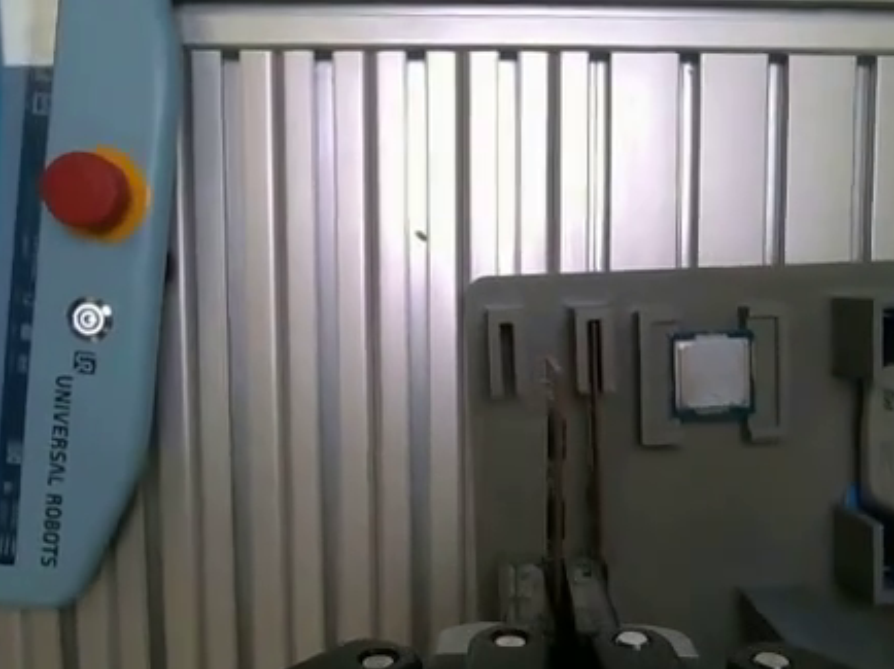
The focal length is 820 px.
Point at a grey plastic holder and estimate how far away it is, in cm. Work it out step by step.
Pixel: (719, 509)
Opposite edges: (698, 271), (712, 651)
Apparent span = sqrt((712 - 698)^2 + (651 - 271)^2) = 380 px
Physical span ≈ 17.0 cm
Distance from the camera = focal length * physical span / apparent span = 820 * 17.0 / 380 = 36.7 cm
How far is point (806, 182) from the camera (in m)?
0.359
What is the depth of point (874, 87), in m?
0.357
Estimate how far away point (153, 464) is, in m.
0.361
